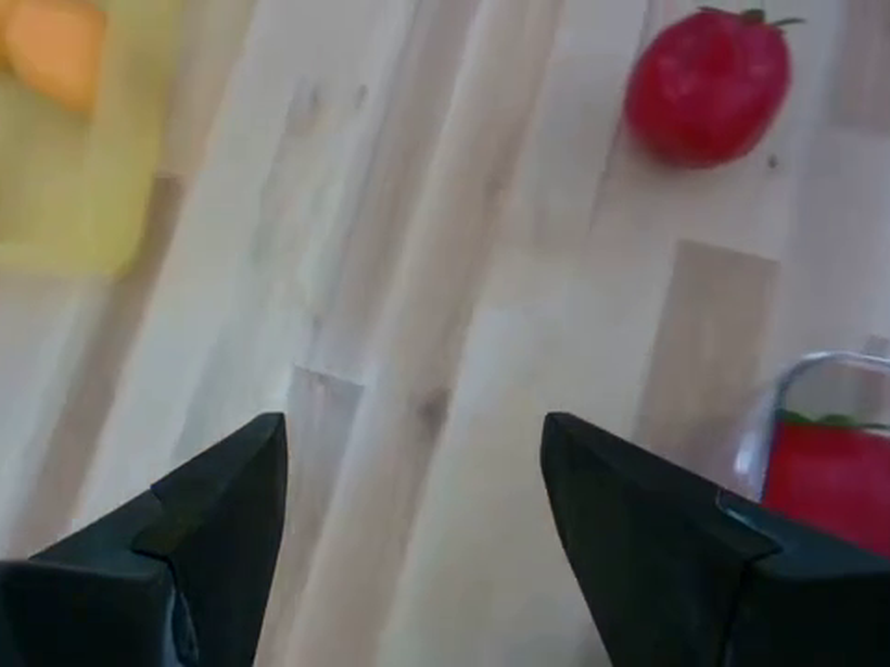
Is the tomato at [848, 486] at a distance of less than 400 mm from the tips of the gripper fingers? Write 1 for yes and 0 for no.
1
